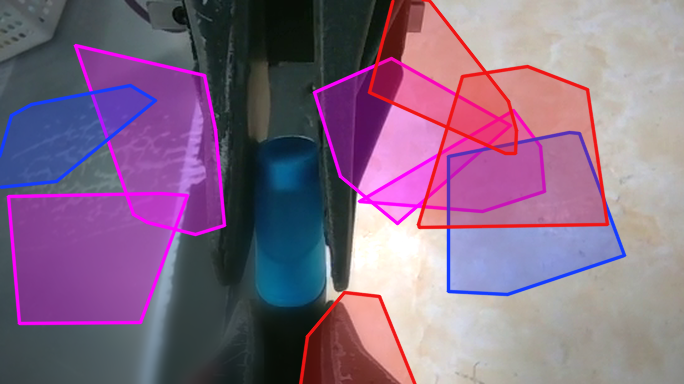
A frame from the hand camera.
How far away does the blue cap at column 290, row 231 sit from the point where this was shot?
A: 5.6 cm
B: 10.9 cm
B

